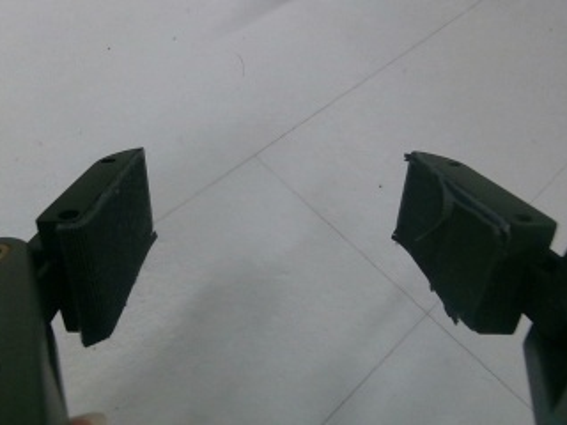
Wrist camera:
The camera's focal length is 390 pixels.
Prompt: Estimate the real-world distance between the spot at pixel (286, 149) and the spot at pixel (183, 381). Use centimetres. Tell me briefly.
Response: About 10.2 cm.

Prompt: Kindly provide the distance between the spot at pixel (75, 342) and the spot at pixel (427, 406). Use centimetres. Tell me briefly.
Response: Approximately 11.5 cm.

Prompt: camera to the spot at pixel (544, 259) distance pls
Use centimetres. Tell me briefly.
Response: 7.9 cm from the camera.

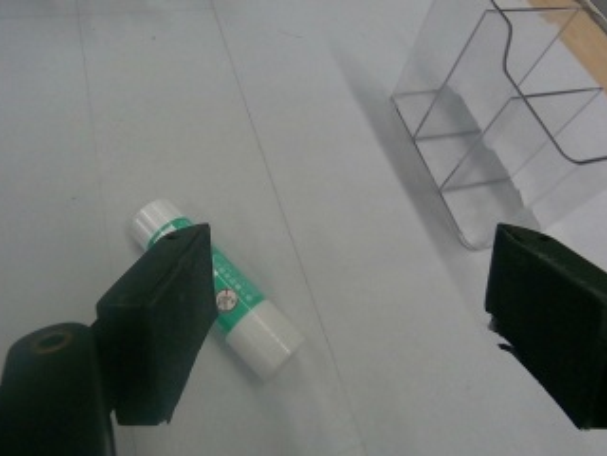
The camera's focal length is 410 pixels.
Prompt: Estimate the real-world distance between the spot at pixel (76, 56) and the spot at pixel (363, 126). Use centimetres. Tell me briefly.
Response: About 18.8 cm.

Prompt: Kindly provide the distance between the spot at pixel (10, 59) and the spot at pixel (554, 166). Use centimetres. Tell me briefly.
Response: Approximately 30.5 cm.

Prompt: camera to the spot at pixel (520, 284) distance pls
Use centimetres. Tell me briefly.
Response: 8.7 cm from the camera.

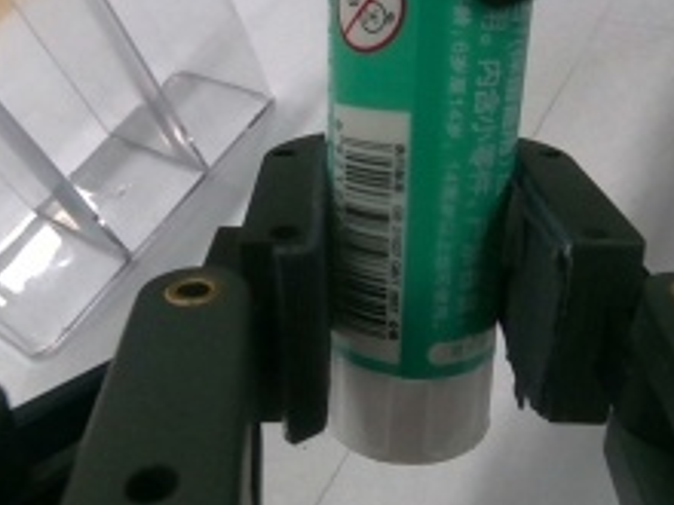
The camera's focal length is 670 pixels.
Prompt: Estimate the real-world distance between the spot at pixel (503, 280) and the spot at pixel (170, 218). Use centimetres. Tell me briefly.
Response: About 17.1 cm.

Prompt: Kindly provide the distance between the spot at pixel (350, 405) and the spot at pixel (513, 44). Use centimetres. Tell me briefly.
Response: Approximately 4.6 cm.

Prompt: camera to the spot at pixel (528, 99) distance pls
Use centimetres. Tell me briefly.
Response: 22.1 cm from the camera.

